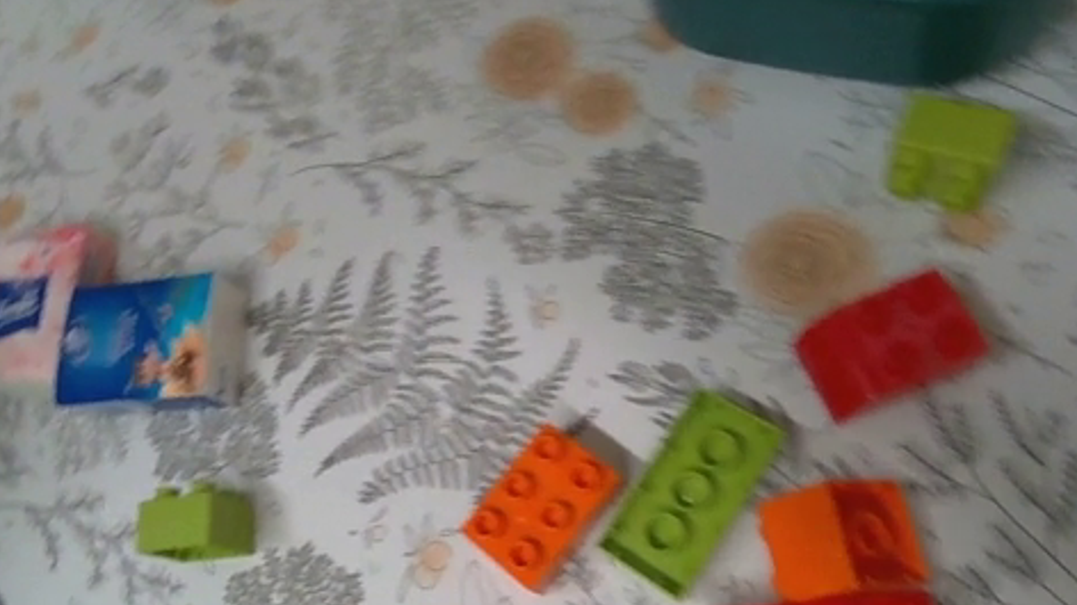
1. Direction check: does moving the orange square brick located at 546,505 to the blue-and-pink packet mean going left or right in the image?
Left
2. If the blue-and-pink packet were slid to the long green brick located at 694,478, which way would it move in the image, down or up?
Down
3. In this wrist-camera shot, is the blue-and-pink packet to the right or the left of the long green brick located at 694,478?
Left
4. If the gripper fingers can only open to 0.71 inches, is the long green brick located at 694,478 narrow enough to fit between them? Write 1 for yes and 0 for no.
0
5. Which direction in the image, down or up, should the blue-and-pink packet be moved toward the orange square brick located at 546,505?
Down
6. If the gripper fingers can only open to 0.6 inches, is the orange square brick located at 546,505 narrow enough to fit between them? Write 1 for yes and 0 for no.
0
